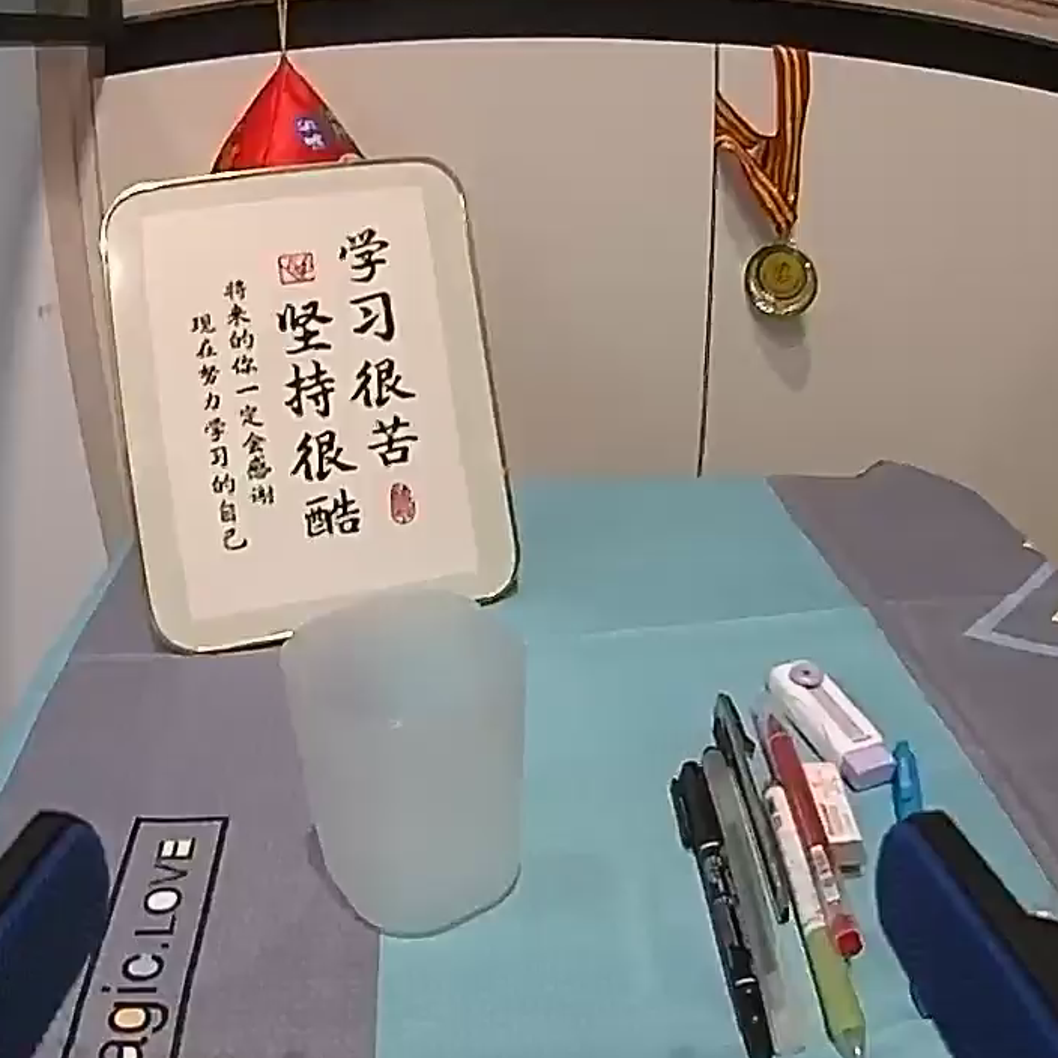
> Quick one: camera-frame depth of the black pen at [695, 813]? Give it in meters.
0.337
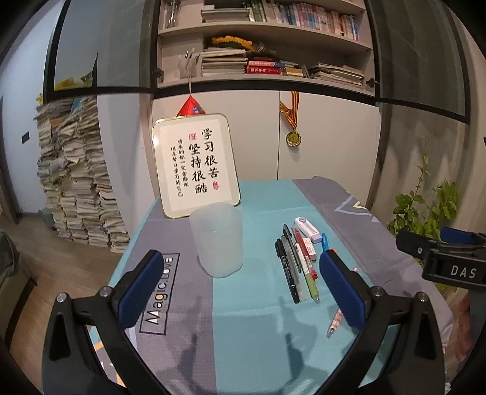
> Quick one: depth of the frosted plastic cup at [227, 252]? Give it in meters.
0.251
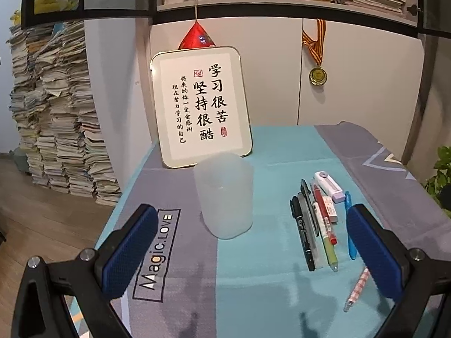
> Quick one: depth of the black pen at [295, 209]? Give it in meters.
0.334
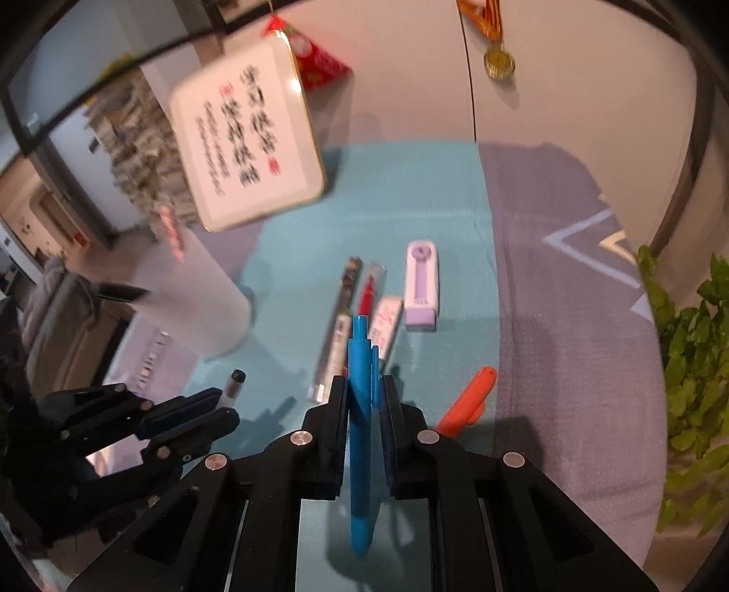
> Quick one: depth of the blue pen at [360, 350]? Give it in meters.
0.116
